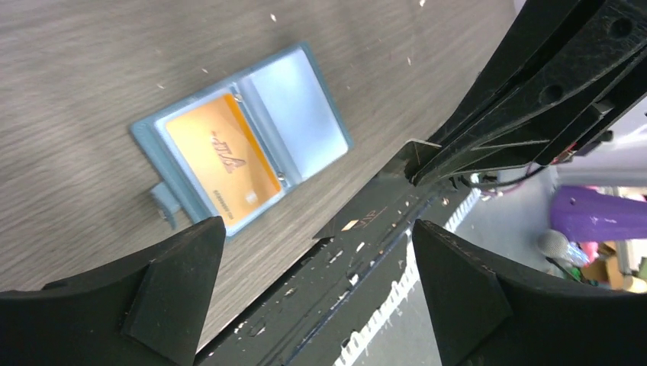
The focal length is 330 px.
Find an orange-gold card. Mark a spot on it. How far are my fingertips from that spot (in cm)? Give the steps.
Where the fingertips would meet: pixel (316, 224), depth ~ 14.9 cm
Orange-gold card: pixel (210, 133), depth ~ 23.3 cm
Forward = object depth - fingertip depth = 23.3 - 14.9 = 8.4 cm
Right of the fingertips ~ -7.7 cm
Down from the fingertips ~ -5.4 cm
Total distance = sqrt(forward**2 + right**2 + down**2) = sqrt(8.4**2 + (-7.7)**2 + (-5.4)**2) = 12.6 cm
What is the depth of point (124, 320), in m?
0.075
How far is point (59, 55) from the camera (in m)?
0.188
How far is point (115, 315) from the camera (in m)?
0.071
